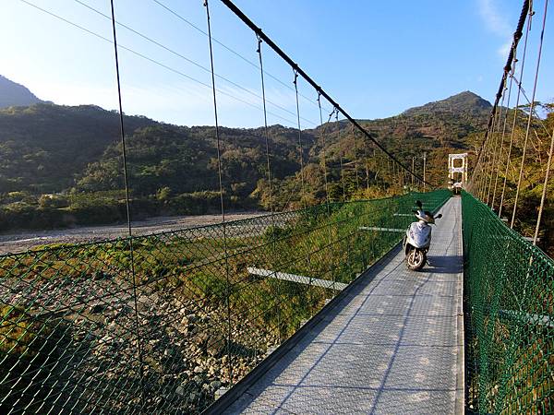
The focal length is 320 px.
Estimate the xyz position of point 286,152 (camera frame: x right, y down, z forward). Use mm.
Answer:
(1142, -6473, 37406)

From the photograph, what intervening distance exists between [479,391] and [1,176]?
105 ft

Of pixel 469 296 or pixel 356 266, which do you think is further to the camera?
pixel 356 266

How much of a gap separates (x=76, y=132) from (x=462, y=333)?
41.8m

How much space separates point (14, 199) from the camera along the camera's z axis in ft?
74.7

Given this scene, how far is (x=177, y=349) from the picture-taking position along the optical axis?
602cm

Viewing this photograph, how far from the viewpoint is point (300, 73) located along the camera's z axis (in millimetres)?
4301

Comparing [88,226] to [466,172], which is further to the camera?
[466,172]

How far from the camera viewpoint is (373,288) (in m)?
3.77

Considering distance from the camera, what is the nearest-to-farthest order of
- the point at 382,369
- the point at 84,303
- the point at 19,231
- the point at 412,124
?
the point at 84,303
the point at 382,369
the point at 19,231
the point at 412,124

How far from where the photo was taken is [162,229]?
63.0 feet

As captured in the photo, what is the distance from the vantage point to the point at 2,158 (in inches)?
1054

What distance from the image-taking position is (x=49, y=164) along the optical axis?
2858cm

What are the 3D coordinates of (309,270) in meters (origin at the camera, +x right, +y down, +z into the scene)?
(0.41, 0.78, 3.93)

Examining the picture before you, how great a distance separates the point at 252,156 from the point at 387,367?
115ft

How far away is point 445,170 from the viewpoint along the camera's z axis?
140 feet

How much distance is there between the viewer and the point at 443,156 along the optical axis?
4406 centimetres

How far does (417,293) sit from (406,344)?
1.23 metres

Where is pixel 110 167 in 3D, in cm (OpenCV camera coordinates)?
(-1545, -372, 2944)

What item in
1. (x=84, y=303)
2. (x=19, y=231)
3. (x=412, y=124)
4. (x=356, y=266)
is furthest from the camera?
(x=412, y=124)

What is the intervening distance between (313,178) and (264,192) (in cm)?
610

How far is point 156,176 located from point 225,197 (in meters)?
7.49
